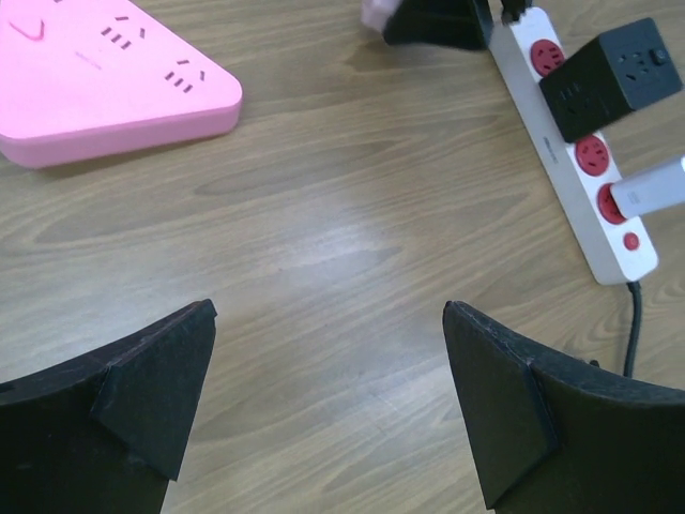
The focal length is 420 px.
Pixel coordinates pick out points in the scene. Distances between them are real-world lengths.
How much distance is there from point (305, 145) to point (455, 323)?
210 millimetres

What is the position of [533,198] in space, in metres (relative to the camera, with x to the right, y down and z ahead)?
(0.164, -0.056, 0.363)

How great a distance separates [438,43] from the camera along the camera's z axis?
28.7 cm

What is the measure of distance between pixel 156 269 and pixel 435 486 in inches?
9.60

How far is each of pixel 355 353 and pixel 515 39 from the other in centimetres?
29.0

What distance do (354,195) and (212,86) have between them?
0.120 metres

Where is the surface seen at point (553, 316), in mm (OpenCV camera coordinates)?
(176, 45, 352)

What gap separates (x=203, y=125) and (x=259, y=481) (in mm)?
228

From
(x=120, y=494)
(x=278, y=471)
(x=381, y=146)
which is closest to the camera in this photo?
(x=120, y=494)

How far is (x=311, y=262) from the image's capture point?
0.295 meters

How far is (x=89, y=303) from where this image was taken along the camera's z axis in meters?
0.249

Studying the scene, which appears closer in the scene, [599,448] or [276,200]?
[599,448]

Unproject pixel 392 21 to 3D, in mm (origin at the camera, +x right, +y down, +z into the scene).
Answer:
(32, -167, 287)

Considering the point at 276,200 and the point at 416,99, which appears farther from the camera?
the point at 416,99

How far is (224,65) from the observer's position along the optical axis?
11.65 inches

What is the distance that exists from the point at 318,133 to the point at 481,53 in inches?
6.97

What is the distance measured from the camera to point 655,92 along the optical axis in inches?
11.36

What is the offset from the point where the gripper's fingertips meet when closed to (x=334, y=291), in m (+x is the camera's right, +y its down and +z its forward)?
(-0.002, 0.004, 0.147)

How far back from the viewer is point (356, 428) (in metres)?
0.288

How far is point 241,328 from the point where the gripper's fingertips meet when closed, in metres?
0.142

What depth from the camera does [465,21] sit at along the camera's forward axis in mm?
266

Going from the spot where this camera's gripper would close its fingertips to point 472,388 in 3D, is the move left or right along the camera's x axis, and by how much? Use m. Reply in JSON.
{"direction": "right", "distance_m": 0.042}

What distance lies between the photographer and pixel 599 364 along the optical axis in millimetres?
359

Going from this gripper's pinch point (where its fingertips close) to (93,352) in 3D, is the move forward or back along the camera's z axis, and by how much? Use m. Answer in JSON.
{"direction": "back", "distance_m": 0.052}

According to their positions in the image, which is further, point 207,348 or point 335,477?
point 335,477

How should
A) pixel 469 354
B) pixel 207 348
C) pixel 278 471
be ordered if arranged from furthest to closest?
pixel 278 471 > pixel 207 348 > pixel 469 354

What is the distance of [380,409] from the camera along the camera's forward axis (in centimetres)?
29.5
